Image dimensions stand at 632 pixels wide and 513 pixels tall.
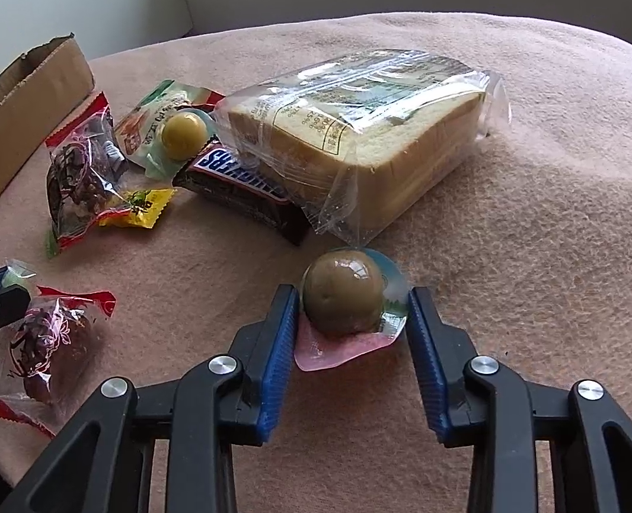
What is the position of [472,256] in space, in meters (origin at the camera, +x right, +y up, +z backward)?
(0.062, -0.001, -0.138)

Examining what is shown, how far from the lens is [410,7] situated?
22.27 inches

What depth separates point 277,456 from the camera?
11.3 centimetres

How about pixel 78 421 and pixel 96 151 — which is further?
pixel 96 151

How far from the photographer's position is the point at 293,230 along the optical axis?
0.16 m

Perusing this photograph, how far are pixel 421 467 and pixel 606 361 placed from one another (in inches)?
3.16

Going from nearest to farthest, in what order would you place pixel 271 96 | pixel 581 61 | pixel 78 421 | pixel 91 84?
pixel 78 421
pixel 271 96
pixel 581 61
pixel 91 84

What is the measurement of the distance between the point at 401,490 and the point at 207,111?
22.7 cm

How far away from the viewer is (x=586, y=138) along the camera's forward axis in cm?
15.7

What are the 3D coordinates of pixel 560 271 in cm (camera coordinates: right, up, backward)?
(9.9, -0.9, -12.5)

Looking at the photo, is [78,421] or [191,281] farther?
[191,281]

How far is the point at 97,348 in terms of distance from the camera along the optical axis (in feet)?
0.48

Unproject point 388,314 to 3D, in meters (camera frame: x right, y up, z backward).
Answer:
(0.024, -0.019, -0.118)

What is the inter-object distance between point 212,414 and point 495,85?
178 millimetres

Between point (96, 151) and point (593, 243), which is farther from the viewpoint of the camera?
point (96, 151)

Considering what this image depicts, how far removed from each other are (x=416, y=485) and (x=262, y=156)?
132mm

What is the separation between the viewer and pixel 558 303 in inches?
4.73

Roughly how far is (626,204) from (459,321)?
0.351 feet

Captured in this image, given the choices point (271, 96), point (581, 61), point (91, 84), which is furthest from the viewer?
point (91, 84)

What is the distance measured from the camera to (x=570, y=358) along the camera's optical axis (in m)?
0.11

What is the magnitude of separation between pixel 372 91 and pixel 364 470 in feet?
0.45

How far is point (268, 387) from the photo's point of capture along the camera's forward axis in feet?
0.26

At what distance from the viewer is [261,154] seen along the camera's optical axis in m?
0.14
